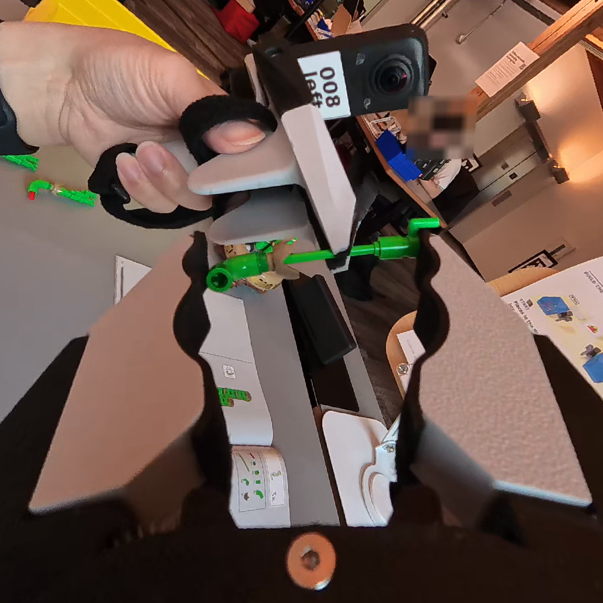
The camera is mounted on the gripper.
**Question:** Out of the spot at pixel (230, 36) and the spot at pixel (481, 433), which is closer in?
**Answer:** spot at pixel (481, 433)

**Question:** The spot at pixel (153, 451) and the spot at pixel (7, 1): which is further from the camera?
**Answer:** spot at pixel (7, 1)

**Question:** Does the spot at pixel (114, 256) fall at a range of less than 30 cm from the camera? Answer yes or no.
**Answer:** No.

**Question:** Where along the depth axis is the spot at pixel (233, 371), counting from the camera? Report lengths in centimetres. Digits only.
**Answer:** 48.8

